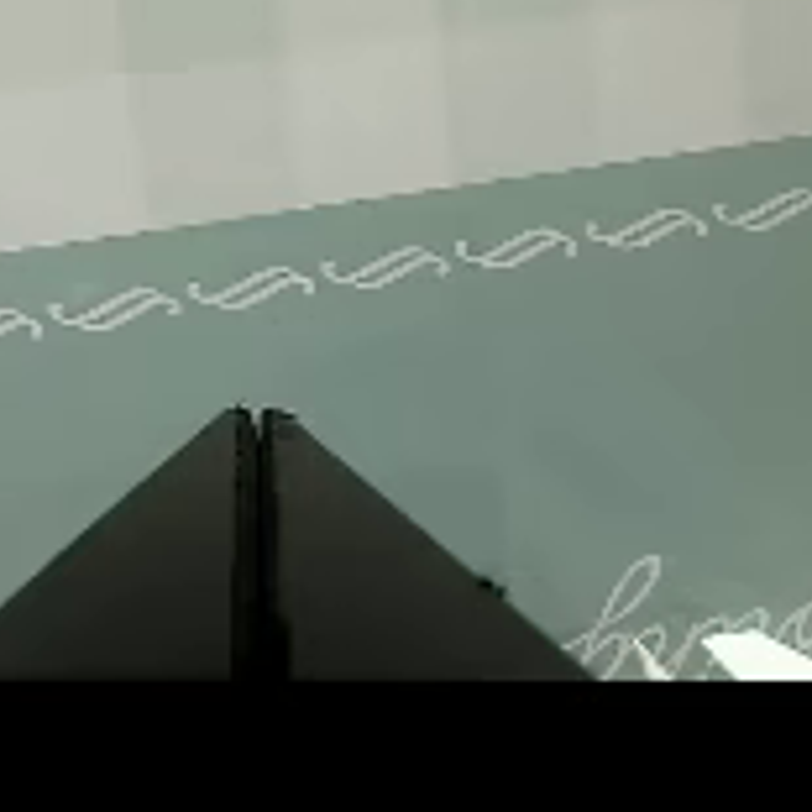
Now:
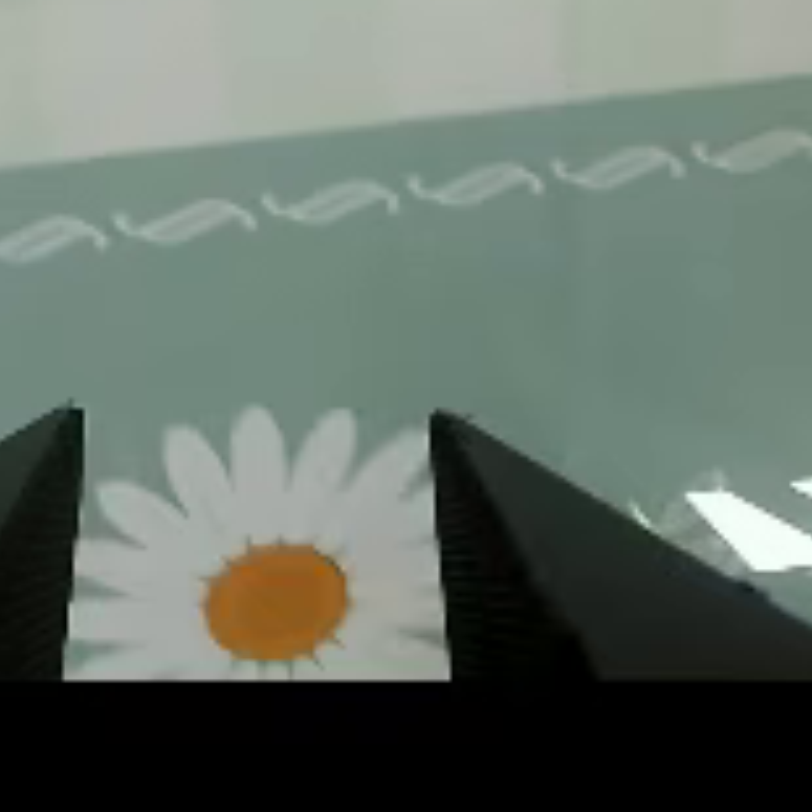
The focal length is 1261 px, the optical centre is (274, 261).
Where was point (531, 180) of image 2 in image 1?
[437, 262]
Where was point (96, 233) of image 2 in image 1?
[33, 322]
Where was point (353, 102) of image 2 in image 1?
[267, 194]
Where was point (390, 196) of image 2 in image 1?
[306, 281]
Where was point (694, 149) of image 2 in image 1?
[587, 228]
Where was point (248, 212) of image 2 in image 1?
[176, 300]
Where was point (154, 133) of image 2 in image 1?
[85, 228]
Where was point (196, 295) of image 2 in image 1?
[129, 379]
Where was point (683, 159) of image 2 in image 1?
[576, 238]
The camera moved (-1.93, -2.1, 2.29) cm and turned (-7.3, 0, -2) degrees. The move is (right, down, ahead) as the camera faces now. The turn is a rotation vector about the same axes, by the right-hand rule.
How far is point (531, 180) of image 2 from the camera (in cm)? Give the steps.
In image 1: (437, 262)
Lens distortion: small
Corrected for the turn = (437, 262) rotated by (7.3, 0, 2) degrees = (441, 106)
Shift in x = 441 − 531 = -90 px
Pixels from centre = 441 − 274 = 167 px
Depth = (focal length × move right − pixels from centre × move ahead) ÷ shift = (1261 × (-1.93) − 167 × 2.29) ÷ (-90) = (-2433.73 − 382.43) ÷ (-90) = -2816.16 ÷ (-90) = 31.3 cm
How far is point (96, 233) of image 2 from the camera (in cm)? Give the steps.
In image 1: (33, 322)
Lens distortion: small
Corrected for the turn = (33, 322) rotated by (7.3, 0, 2) degrees = (33, 153)
Shift in y = 153 − 233 = -80 px
Pixels from centre = 153 − 261 = -108 px
Depth = (focal length × move down − pixels from centre × move ahead) ÷ shift = (1261 × (-2.1) − (-108) × 2.29) ÷ (-80) = (-2648.1 − (-247.32)) ÷ (-80) = -2400.78 ÷ (-80) = 30.0 cm
